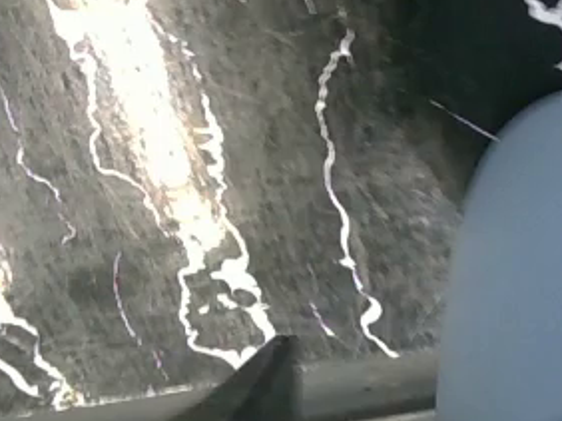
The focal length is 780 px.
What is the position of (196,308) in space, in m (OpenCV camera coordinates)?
(-0.022, 0.026, 0.210)

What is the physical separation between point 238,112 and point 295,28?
2.4cm

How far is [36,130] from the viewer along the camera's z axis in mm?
190

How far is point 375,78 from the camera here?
0.173m

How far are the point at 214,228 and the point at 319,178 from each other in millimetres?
30

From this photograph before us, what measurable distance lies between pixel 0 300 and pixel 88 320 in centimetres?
2.2

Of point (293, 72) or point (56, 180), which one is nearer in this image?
point (293, 72)

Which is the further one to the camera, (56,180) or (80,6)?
(56,180)

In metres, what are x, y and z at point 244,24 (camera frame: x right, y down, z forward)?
(-0.007, -0.039, 0.172)

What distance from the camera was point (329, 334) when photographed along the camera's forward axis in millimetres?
209

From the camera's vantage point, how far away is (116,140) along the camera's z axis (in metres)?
0.189

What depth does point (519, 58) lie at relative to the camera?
0.545 feet

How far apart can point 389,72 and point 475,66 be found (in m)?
0.019

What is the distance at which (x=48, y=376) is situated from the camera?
0.227 m

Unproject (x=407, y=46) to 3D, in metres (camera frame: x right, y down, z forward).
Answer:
(0.028, -0.035, 0.169)

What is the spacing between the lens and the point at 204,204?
194 mm

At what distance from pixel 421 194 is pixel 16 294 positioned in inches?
4.26

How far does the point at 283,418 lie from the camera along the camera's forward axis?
5.25 inches

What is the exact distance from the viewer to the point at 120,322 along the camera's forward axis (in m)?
0.215

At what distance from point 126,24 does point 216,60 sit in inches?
0.77
